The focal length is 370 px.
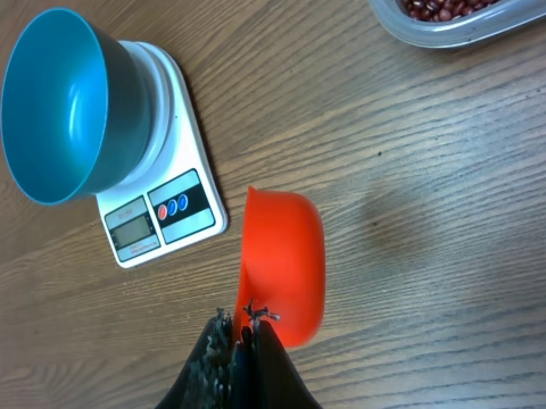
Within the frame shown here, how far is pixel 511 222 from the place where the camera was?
236 mm

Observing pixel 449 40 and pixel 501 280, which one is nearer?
pixel 449 40

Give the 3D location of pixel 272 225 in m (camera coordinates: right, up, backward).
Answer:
(0.000, -0.007, -0.130)

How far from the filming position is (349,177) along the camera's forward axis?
284mm

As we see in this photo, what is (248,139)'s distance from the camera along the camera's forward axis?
327 mm

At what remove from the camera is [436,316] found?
10.16 inches

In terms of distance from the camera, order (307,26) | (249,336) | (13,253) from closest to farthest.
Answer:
(249,336) < (307,26) < (13,253)

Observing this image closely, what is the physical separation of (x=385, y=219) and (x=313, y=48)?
146 millimetres

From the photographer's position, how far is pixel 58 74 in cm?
35.9

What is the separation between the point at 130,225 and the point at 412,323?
0.278m

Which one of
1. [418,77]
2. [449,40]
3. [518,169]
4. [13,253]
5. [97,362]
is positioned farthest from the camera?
[13,253]

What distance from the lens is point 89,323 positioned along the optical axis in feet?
1.458

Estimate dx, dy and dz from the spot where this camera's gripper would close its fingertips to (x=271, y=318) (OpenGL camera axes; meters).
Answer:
(0.006, -0.005, -0.032)

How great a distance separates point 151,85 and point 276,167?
13.7 centimetres

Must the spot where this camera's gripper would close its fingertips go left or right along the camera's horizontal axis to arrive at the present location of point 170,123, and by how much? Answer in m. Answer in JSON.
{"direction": "left", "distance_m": 0.090}

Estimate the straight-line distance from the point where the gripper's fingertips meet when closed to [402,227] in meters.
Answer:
0.199

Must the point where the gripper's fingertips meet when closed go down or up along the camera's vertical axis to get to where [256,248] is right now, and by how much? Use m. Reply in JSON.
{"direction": "up", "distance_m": 0.020}

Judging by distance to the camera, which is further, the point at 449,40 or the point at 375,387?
the point at 375,387

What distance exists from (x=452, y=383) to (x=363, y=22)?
0.860 ft

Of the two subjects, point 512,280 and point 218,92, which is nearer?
point 512,280

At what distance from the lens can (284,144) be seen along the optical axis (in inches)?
12.22

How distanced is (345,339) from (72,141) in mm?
333

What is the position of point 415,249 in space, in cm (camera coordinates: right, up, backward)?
(9.9, -3.1, -26.3)

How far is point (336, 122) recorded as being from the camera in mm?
289

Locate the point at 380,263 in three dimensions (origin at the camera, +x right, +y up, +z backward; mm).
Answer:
(78, -43, -275)

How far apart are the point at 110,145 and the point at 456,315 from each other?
275 mm

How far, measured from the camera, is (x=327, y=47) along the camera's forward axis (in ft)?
0.955
